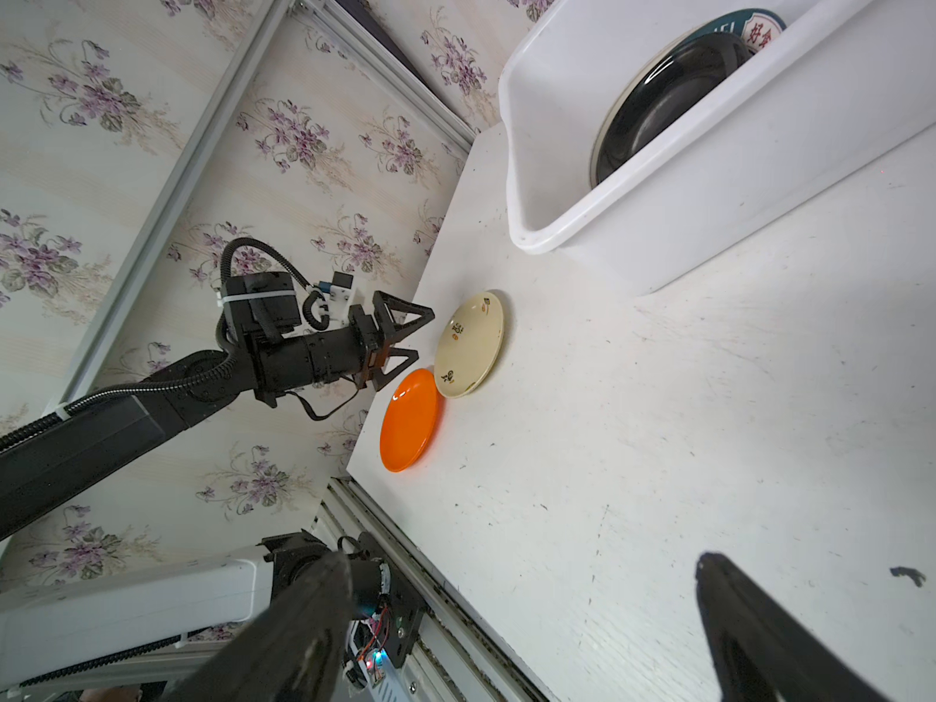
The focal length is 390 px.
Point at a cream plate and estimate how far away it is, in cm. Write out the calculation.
Pixel: (471, 337)
Edges: (444, 395), (494, 295)
Size in pixels = √((494 - 444)² + (395 - 295)²) = 112 px
Real size ≈ 15.2 cm
Distance = focal length × real size / size in pixels = 390 × 15.2 / 112 = 52.9 cm
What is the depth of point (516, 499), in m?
0.413
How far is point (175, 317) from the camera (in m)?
0.620
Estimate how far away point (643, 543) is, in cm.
30.7
